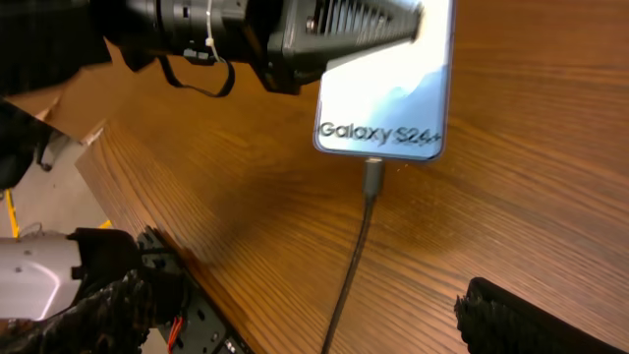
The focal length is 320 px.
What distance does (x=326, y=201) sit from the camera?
0.416 m

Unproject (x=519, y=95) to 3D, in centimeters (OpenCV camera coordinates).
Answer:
(24.2, -9.3, 36.8)

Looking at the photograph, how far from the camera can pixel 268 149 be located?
502 millimetres

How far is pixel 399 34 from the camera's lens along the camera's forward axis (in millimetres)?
184

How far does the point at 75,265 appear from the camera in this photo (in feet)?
0.939

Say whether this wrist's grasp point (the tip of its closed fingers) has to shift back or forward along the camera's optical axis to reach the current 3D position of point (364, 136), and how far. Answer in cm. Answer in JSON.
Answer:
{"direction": "forward", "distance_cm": 9.5}

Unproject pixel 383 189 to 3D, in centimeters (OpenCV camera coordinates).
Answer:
(8.8, 1.7, 38.9)

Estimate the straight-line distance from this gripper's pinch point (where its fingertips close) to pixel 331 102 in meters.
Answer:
0.128

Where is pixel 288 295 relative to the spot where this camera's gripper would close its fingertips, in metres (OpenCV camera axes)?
(-0.028, 0.108, 0.285)

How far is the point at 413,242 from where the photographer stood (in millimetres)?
346

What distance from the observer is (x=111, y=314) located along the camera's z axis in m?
0.074

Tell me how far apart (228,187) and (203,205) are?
50mm

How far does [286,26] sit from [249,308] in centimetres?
33.5

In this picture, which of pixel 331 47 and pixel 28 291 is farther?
pixel 28 291

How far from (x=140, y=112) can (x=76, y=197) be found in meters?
2.268

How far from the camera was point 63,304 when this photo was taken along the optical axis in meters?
0.273

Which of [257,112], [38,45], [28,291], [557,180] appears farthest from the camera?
[257,112]

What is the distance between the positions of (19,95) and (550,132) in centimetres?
44.4

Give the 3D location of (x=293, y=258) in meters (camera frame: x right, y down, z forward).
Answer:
(-0.023, 0.103, 0.399)

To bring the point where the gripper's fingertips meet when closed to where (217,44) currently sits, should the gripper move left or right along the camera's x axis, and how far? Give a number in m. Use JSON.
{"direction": "left", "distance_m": 0.056}

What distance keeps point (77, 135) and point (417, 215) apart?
0.799 metres

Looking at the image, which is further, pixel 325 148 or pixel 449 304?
pixel 449 304

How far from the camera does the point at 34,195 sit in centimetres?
279.2

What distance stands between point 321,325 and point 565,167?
11.77 inches

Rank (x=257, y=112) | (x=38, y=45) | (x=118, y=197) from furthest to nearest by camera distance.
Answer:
(x=118, y=197)
(x=257, y=112)
(x=38, y=45)

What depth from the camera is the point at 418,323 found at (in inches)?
12.20

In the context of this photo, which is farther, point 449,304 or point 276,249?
point 276,249
